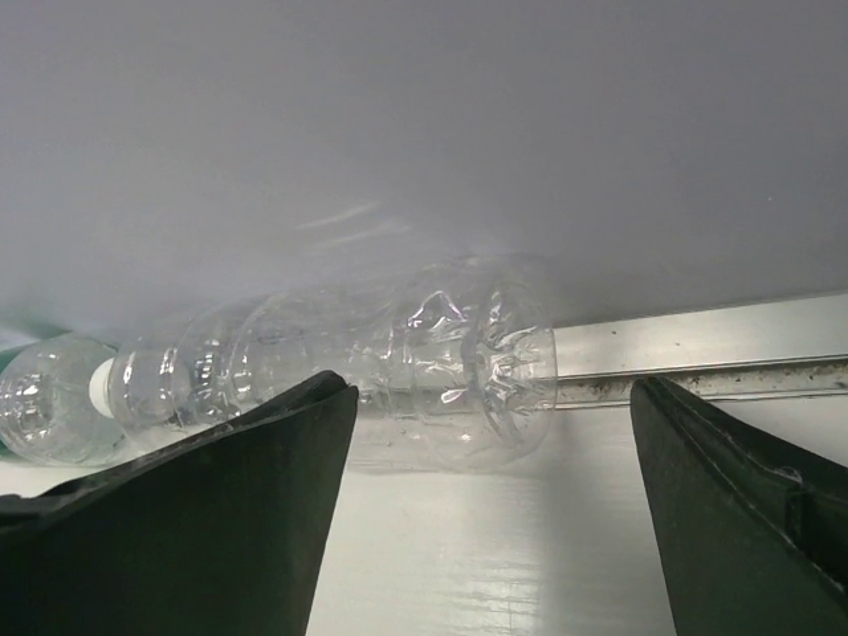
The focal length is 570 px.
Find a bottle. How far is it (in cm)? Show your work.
Location: (20, 414)
Edge pixels: (37, 343), (37, 463)
Apparent size = 463 - 343 = 120 px
Physical size ≈ 5.4 cm
Depth = focal length × physical size / apparent size = 570 × 5.4 / 120 = 25.6 cm
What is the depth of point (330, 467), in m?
0.130
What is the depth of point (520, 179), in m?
0.143
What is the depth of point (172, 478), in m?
0.077
